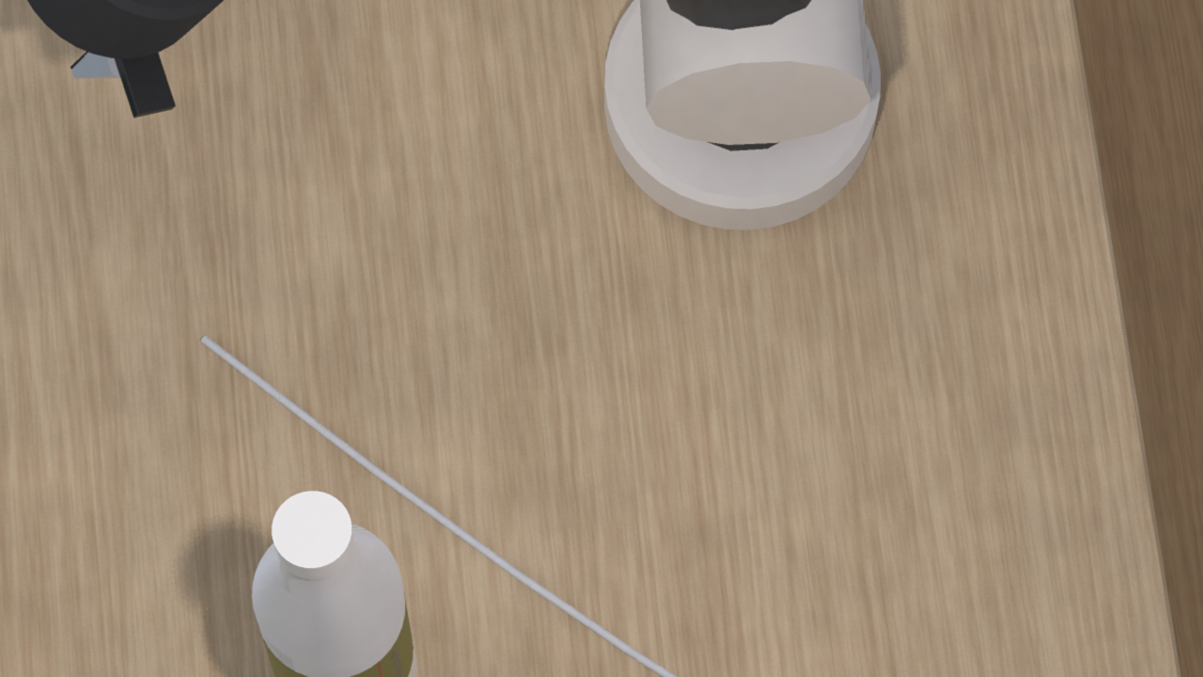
The depth of the bottle at pixel (330, 596) is 5 ft.
From where the picture was taken, pixel (628, 82) is about 6 ft away.
The distance of the bottle at pixel (330, 596) from pixel (628, 82) is about 1 ft.
Judging by eye, pixel (744, 7) is 5 ft from the camera.
In camera coordinates, pixel (864, 63) has a depth of 5 ft.
The camera's distance to pixel (869, 187) comes out to 6 ft.
